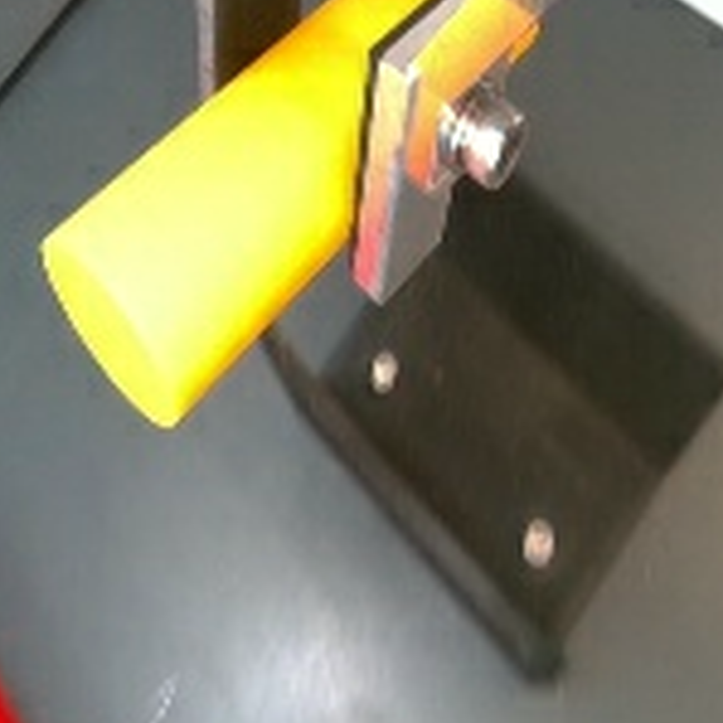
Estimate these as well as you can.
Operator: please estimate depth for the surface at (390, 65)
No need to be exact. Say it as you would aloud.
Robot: twelve centimetres
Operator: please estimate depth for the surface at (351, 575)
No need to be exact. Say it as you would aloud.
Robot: thirty-one centimetres
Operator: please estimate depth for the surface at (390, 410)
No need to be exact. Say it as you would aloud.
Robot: thirty-one centimetres
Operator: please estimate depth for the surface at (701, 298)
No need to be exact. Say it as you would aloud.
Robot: thirty-two centimetres
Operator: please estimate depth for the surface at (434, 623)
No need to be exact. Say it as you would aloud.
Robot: thirty centimetres
